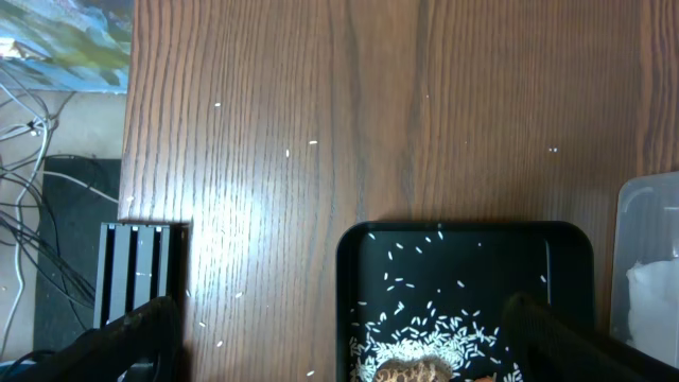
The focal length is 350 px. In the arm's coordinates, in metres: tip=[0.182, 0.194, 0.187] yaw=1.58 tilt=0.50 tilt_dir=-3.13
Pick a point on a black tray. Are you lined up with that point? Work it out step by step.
Black tray: pixel (499, 256)
Going straight down, the gripper lands at: (341, 247)
Offset right in the picture: about 0.132 m
Offset up in the picture: about -0.009 m
Picture right, in the arm's axes = (cos(yaw), sin(yaw)) = (cos(1.58), sin(1.58)) = (-0.009, 1.000)
Picture up, in the arm's axes = (-sin(yaw), cos(yaw)) = (-1.000, -0.009)
Move = offset right * picture right + offset up * picture up = 0.132 * (-0.009, 1.000) + (-0.009) * (-1.000, -0.009) = (0.008, 0.132) m
Target = tip + move = (0.182, 0.194) + (0.008, 0.132) = (0.190, 0.326) m
Length of the move = sqrt(0.008^2 + 0.132^2) = 0.132 m
Lined up (within 0.02 m)? 0.132 >= 0.02, so no
